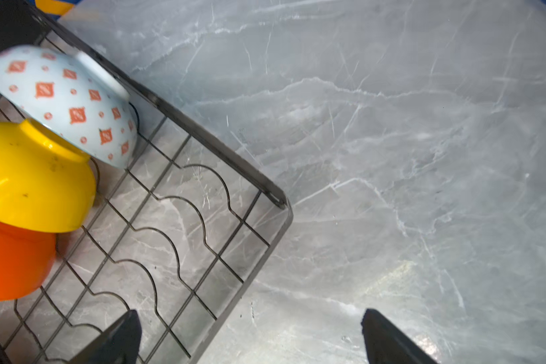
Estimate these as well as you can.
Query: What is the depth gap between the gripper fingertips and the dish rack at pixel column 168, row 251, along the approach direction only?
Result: 4.7 in
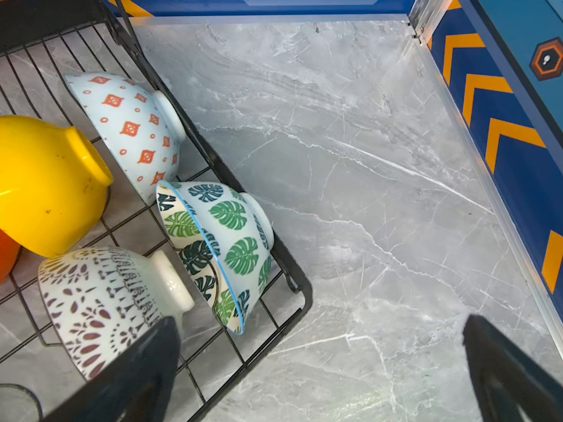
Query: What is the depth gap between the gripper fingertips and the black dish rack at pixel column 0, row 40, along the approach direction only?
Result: 10.5 in
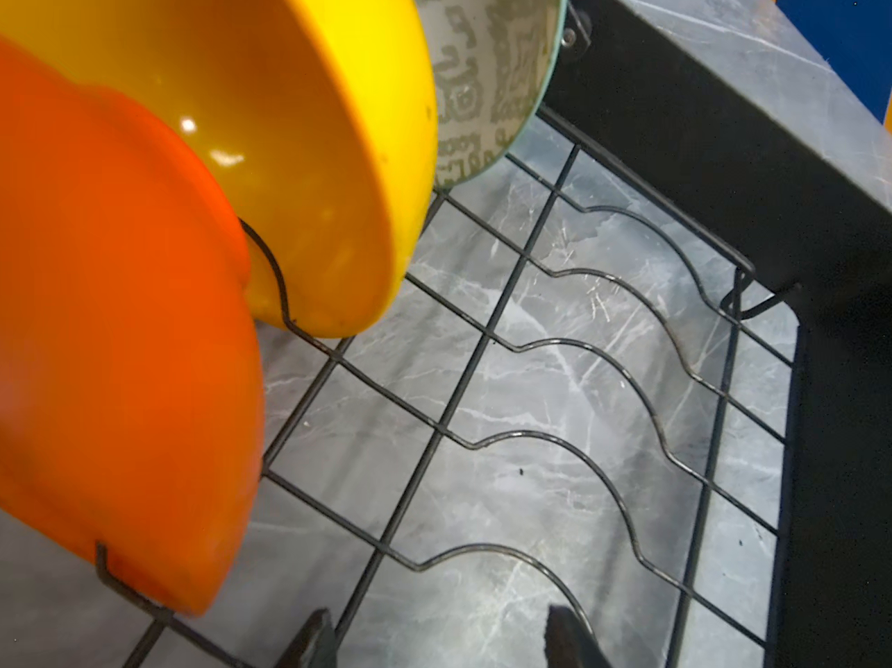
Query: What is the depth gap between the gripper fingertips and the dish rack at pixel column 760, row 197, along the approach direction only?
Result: 6.0 in
